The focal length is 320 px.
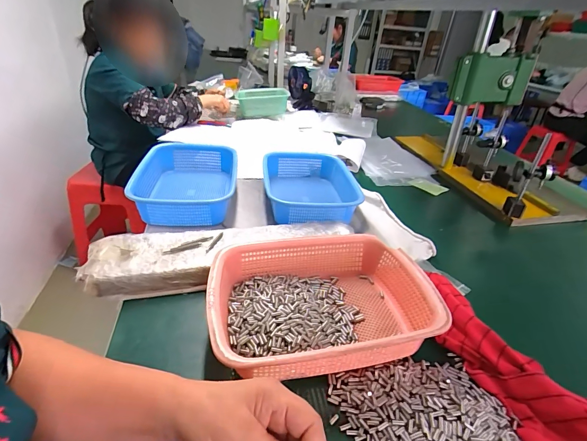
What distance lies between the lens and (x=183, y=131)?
3.813 feet

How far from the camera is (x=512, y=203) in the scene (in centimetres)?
75.4

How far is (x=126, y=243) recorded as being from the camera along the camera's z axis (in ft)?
1.729

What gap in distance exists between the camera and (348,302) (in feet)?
1.670

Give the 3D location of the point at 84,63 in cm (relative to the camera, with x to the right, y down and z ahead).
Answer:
(-72.8, -54.5, 112.9)

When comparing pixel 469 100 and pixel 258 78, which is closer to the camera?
pixel 469 100

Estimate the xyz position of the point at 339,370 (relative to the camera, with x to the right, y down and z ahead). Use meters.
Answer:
(0.057, 0.183, 0.396)

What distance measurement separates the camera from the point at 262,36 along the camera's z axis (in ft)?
5.268

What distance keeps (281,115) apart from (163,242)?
89.9cm

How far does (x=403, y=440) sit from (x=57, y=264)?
1.731 metres

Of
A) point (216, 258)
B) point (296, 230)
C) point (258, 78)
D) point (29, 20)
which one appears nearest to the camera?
point (216, 258)

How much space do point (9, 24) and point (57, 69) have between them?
0.184m

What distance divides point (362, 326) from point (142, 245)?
1.208 feet

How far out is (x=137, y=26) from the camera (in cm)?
107.0

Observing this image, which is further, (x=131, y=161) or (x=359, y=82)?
(x=359, y=82)

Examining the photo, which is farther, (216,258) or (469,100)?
(469,100)

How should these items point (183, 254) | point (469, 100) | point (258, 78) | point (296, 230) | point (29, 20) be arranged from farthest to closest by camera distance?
point (258, 78)
point (29, 20)
point (469, 100)
point (296, 230)
point (183, 254)

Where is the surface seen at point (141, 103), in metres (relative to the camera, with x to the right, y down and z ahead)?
(-0.490, -0.377, 1.046)

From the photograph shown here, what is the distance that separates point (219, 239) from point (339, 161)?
17.34 inches

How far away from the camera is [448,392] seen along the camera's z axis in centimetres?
37.8

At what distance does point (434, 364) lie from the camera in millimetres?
428

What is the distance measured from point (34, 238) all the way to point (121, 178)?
0.601m

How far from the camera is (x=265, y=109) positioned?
128.1 centimetres
